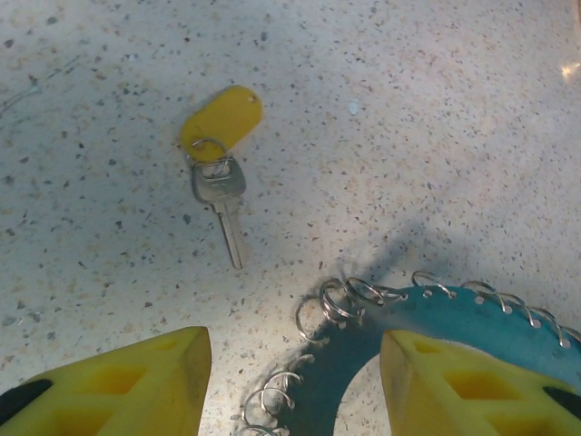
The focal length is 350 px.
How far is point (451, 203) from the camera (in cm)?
23.8
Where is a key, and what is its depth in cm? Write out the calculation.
Location: (221, 190)
Edge pixels: (214, 161), (234, 267)
Size in pixels = √((234 − 214)² + (267 − 161)²) = 108 px
Real size ≈ 5.1 cm
Distance = focal length × real size ÷ size in pixels = 350 × 5.1 ÷ 108 = 16.5 cm
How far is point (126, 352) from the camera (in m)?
0.07
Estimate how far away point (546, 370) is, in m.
0.16
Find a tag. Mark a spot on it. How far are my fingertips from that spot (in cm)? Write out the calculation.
Where the fingertips would meet: pixel (295, 347), depth ≈ 9.3 cm
Tag: pixel (232, 113), depth ≈ 17.1 cm
Ahead = object depth − fingertip depth = 17.1 − 9.3 = 7.8 cm
Right of the fingertips ≈ -2.9 cm
Down from the fingertips ≈ -8.4 cm
Total distance = √(ahead² + right² + down²) = √(7.8² + (-2.9)² + (-8.4)²) = 11.8 cm
